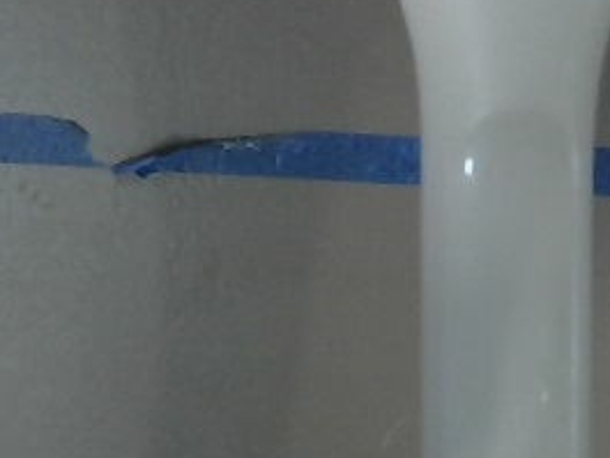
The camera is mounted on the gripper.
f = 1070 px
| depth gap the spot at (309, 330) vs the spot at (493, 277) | 4.0 cm |
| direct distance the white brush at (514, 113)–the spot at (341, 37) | 3.8 cm |
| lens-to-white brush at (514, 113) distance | 17.1 cm |
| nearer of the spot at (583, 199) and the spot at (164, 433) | The spot at (583, 199) |
